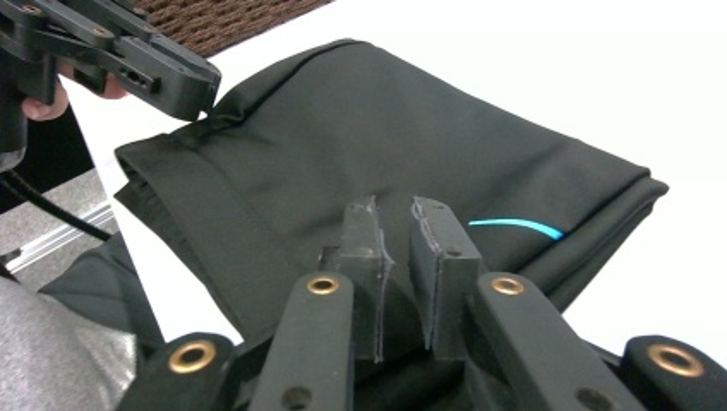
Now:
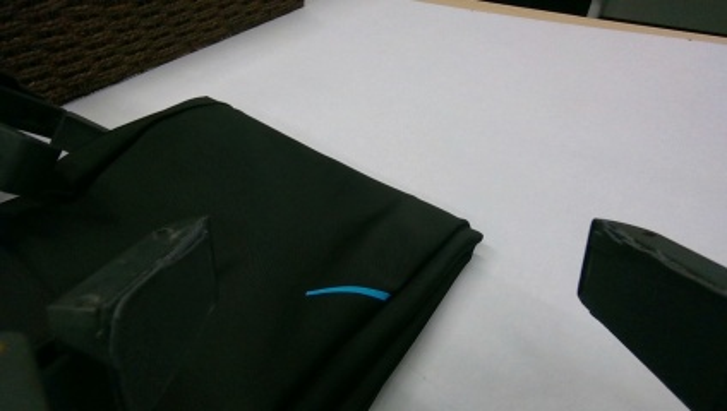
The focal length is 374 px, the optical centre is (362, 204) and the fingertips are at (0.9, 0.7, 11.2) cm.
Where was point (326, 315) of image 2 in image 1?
[494, 244]
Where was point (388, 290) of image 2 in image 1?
[560, 229]
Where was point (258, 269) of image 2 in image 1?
[414, 198]
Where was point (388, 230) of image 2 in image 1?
[556, 171]
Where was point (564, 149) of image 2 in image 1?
out of view
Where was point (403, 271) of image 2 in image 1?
[577, 212]
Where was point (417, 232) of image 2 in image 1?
[590, 176]
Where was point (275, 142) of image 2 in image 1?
[422, 81]
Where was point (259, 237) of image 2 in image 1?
[413, 169]
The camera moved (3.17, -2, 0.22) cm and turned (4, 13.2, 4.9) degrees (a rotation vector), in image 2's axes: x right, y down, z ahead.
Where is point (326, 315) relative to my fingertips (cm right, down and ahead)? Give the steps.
Match in image 1: (494, 244)
Lens distortion: small
With the camera's turn undone = (494, 244) rotated by (-4, -13.2, -4.9) degrees = (408, 261)
Shift in x = 408 - 326 = 82 px
Pixels from centre = 408 - 362 = 46 px
Depth = (focal length × move right - pixels from centre × move ahead) / shift = (374 × 3.17 - 46 × 0.22) / 82 = (1185.58 - 10.12) / 82 = 1175.46 / 82 = 14.3 cm
Right of the camera = (x - centre x) × depth / focal length = (326 - 362) × 14.3 / 374 = -1.4 cm
Down from the camera = (y - centre y) × depth / focal length = (315 - 204) × 14.3 / 374 = 4.2 cm
Offset = (right, down, depth) - fingertips = (-1.4, 4.2, 14.3) - (0.9, 0.7, 11.2) = (-2.3, 3.5, 3.1) cm
Between the fingers? no
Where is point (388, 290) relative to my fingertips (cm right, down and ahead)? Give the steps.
Match in image 1: (560, 229)
Lens distortion: small
With the camera's turn undone = (560, 229) rotated by (-4, -13.2, -4.9) degrees = (463, 240)
Shift in x = 463 - 388 = 75 px
Pixels from centre = 463 - 362 = 101 px
Depth = (focal length × move right - pixels from centre × move ahead) / shift = (374 × 3.17 - 101 × 0.22) / 75 = (1185.58 - 22.22) / 75 = 1163.36 / 75 = 15.5 cm
Right of the camera = (x - centre x) × depth / focal length = (388 - 362) × 15.5 / 374 = 1.1 cm
Down from the camera = (y - centre y) × depth / focal length = (290 - 204) × 15.5 / 374 = 3.6 cm
Offset = (right, down, depth) - fingertips = (1.1, 3.6, 15.5) - (0.9, 0.7, 11.2) = (0.2, 2.9, 4.3) cm
Between the fingers? no
